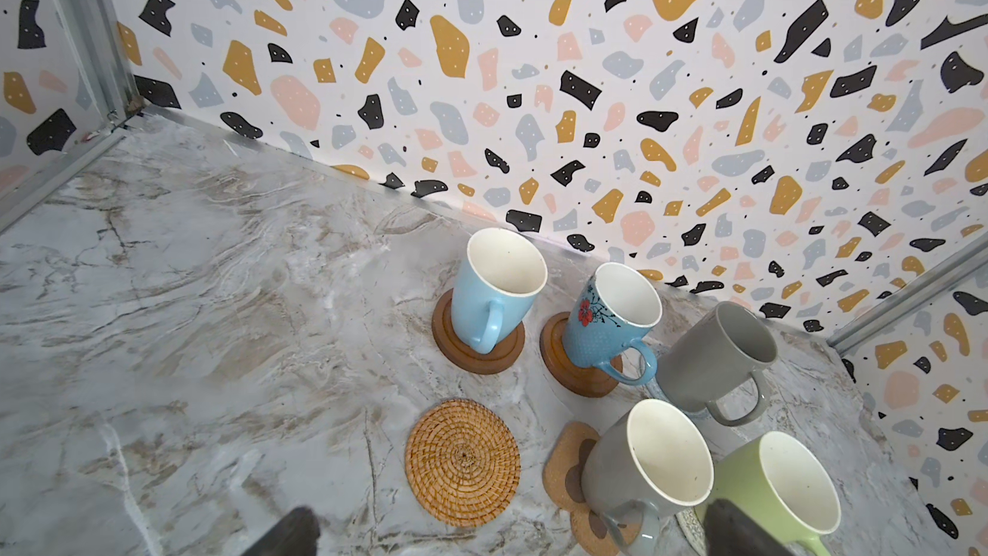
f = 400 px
What advance is still needed to bring the fingertips level with the grey mug at x=728, y=348? 11.6 in.
L/R offset to the rattan coaster at x=462, y=453 from the tips? Left: 1.7 in.
Does the TCP fall short of the rattan coaster at x=462, y=453 after 18 in along its heading? No.
Which is closer to the gripper's jaws: the light blue mug at x=494, y=301, or the brown wooden disc at x=477, y=368? The light blue mug.
How far must I translate sideways so my jaws align with the grey mug at x=728, y=348? Right: 9.2 in.
